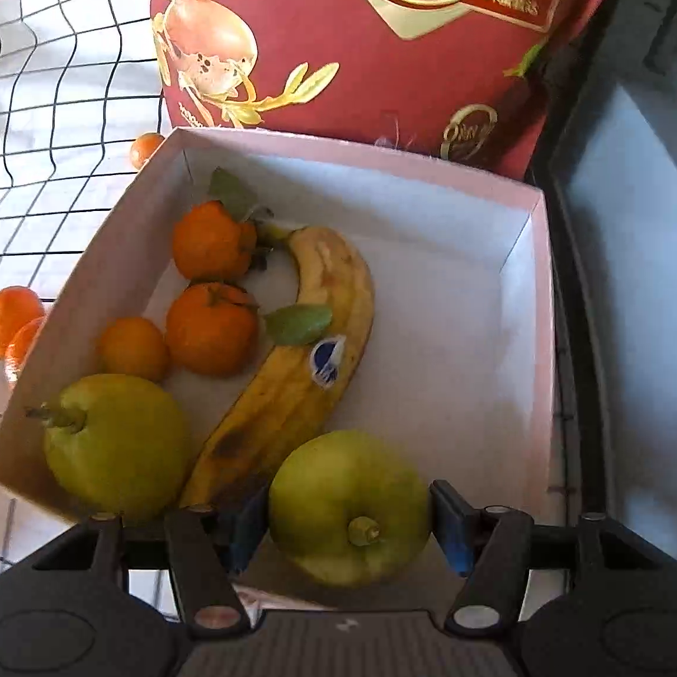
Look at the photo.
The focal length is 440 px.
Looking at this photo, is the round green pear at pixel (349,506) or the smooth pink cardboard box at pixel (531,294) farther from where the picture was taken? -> smooth pink cardboard box
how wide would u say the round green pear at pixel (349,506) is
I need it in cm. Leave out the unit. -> 4.5
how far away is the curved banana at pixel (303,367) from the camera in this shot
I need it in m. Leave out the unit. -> 0.176
